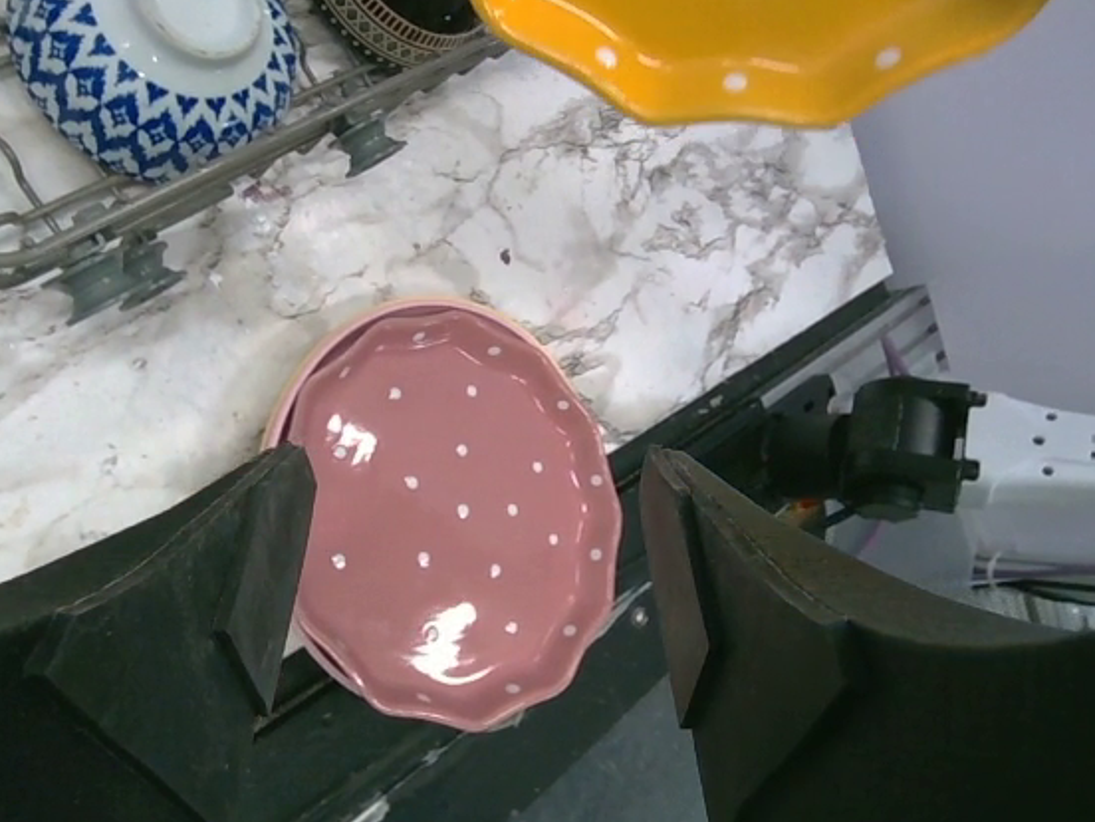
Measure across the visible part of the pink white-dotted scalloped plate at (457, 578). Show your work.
True size: about 19.6 cm
Opposite edges: (445, 310), (464, 727)
Size in pixels = sqrt((464 - 445)^2 + (727 - 310)^2) = 417 px
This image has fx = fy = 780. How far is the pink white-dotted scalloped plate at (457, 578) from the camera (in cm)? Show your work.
Depth = focal length * true size / size in pixels = 780 * 19.6 / 417 = 36.7 cm
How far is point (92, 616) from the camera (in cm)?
7.3
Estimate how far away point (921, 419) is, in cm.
48.3
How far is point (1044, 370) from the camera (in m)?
0.725
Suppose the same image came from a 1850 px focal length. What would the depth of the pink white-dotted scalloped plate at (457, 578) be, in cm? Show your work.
Depth = focal length * true size / size in pixels = 1850 * 19.6 / 417 = 87.0 cm
